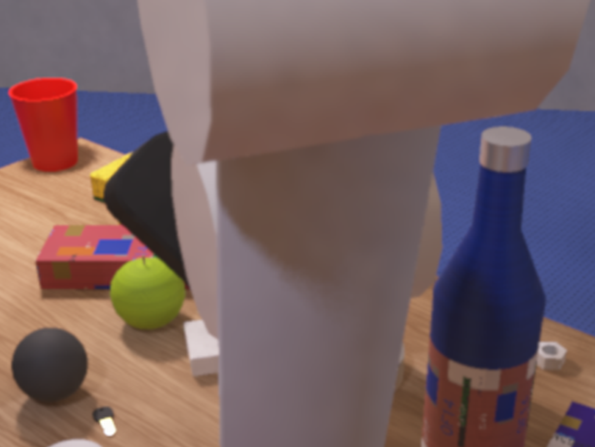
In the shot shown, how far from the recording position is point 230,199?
11.51 inches

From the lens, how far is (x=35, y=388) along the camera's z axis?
0.779 meters

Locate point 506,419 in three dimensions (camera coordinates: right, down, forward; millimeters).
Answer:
(145, 136, 623)

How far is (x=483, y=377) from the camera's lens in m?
0.604

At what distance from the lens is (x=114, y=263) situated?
0.963m

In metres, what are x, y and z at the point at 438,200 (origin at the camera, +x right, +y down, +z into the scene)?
(0.063, -0.010, 0.407)

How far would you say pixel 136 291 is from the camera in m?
0.873

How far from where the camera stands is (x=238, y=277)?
30.8 cm

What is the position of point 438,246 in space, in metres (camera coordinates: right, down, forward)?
(0.064, 0.010, 0.412)

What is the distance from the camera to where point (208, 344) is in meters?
0.851

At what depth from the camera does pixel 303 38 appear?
0.219 metres

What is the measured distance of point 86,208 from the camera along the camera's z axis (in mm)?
1151
